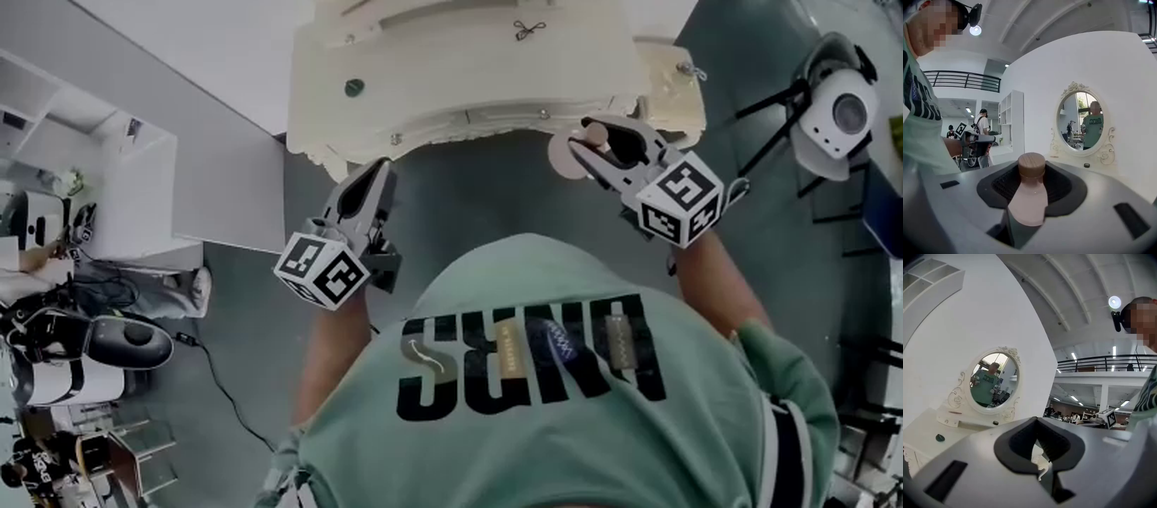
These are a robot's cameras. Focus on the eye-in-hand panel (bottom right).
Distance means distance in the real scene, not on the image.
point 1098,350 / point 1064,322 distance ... 3.1 meters
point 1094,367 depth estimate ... 2.7 meters
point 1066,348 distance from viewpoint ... 5.0 meters
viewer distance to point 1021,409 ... 0.9 meters
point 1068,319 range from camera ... 3.4 meters
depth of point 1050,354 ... 1.3 meters
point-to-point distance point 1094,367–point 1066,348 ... 2.9 meters
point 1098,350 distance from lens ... 3.8 meters
